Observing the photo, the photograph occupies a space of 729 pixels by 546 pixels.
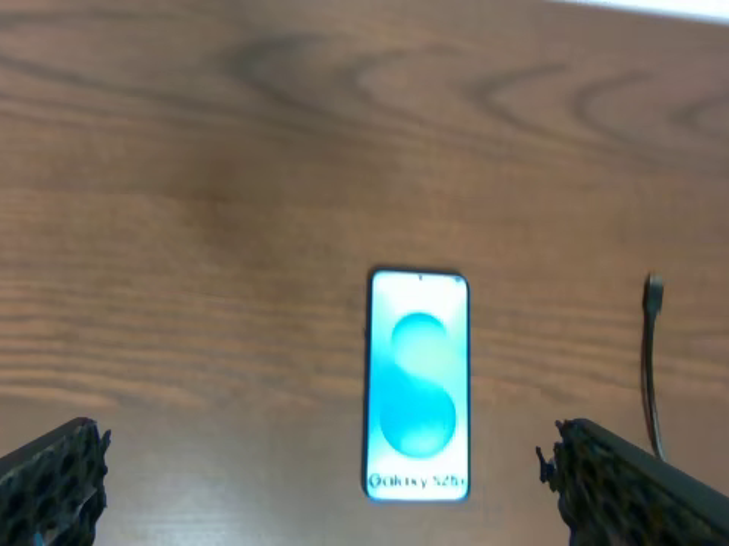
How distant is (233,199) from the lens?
0.350 metres

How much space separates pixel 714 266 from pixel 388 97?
0.313 meters

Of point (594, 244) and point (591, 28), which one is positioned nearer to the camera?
point (594, 244)

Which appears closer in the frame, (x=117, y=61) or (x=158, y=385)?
(x=158, y=385)

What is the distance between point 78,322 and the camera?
1.017ft

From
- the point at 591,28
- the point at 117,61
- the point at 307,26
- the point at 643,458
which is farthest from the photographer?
the point at 591,28

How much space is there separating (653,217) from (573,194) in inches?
3.01

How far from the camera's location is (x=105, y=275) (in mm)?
319

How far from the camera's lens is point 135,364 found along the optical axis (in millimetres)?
315

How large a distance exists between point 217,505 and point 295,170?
0.238 meters

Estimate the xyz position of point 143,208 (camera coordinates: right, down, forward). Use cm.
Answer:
(-15.5, -4.5, 33.3)

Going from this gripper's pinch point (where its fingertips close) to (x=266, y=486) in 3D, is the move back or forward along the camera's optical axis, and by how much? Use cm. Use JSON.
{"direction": "forward", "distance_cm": 22.7}

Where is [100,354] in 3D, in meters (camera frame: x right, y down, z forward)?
(-0.173, 0.053, 0.310)

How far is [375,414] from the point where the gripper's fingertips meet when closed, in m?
0.256

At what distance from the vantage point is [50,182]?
0.321 metres

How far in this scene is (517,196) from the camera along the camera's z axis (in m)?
0.406

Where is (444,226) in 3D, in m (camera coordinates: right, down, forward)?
(0.060, -0.036, 0.386)

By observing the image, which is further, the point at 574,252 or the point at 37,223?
the point at 574,252

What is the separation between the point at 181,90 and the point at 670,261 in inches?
16.43

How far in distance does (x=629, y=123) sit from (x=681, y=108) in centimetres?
5.9

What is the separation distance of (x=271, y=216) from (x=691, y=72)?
1.358ft

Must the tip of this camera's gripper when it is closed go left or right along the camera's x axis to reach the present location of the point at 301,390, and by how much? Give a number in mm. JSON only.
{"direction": "left", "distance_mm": 36}

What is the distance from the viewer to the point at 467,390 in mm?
360

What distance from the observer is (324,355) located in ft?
1.137

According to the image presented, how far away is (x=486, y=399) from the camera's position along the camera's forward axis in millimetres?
370

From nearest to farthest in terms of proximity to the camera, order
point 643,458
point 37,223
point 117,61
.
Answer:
point 643,458 → point 37,223 → point 117,61

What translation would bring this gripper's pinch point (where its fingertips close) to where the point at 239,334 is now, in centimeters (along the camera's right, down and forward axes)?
(-7.8, 0.8, 24.0)
